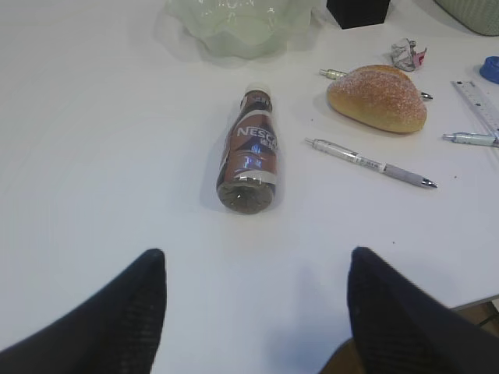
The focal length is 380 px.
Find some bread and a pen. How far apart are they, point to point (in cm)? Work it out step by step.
Bread: pixel (376, 95), depth ~ 42.5 cm
Pen: pixel (320, 144), depth ~ 44.0 cm
Offset across the image ~ 8.0 cm
Depth offset = 44.0 - 42.5 = 1.5 cm
Straight-line distance = sqrt(offset across the image**2 + depth offset**2) = sqrt(8.0**2 + 1.5**2) = 8.1 cm
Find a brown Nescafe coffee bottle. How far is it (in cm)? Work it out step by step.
Position in the image: (248, 171)
Edge pixels: (225, 145), (276, 150)
Size in the image = sqrt((276 - 225)**2 + (150 - 145)**2) = 51 px
Actual size ~ 5.1 cm
Distance = focal length * actual size / size in the image = 380 * 5.1 / 51 = 38.0 cm
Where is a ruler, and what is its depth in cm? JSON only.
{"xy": [480, 104], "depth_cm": 48.3}
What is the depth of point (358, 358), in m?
0.309
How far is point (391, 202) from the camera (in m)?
0.399
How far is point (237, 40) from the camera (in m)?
0.554
